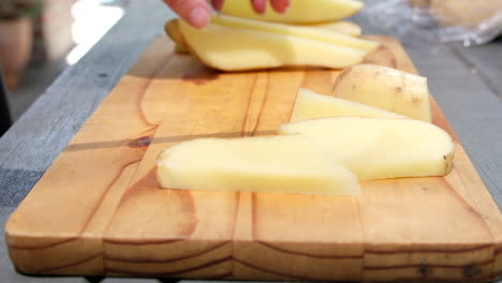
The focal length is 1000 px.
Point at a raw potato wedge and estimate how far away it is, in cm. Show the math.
Location: (253, 167)
Edges: (157, 163), (356, 178)
Size in pixels = √((356 − 157)² + (178 − 163)²) = 200 px
True size ≈ 9.2 cm
Distance = focal length × true size / size in pixels = 1000 × 9.2 / 200 = 46.0 cm
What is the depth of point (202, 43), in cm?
63.3
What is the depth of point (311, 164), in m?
0.460
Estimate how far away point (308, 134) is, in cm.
48.5
